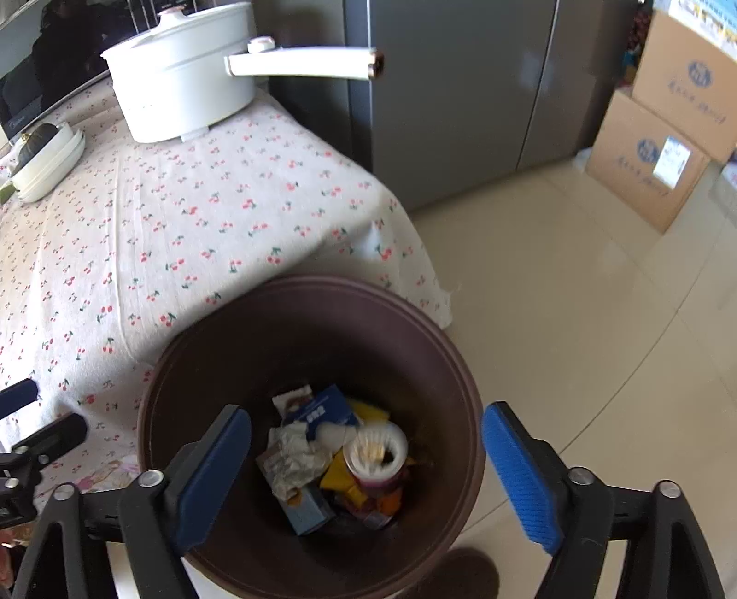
### Distance of the red can at (x=376, y=461) from the lens?
~326 millimeters

### So how far away from us is the brown trash bin at (x=295, y=295) in this picture?
~273 millimeters

### Point (x=241, y=278) vs the blue carton at (x=323, y=413): is the first one farther from the camera? (yes/no)
No

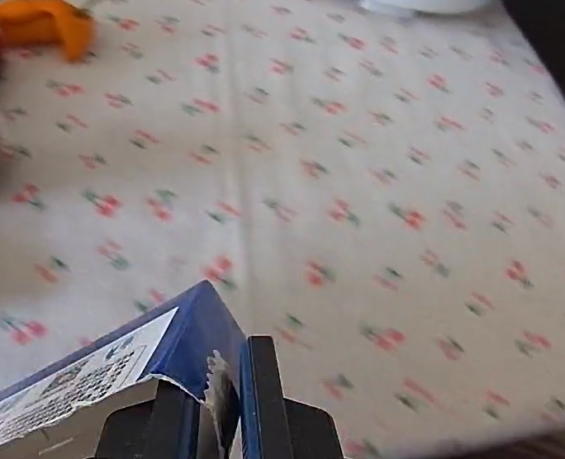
### Distance of point (x=433, y=17) from the lens?
~416 millimeters

### So how far away from us is point (x=481, y=97) in this picture?
~370 millimeters

### Point (x=303, y=72) vs point (x=551, y=400): is the first one farther from the camera? (yes/no)
Yes

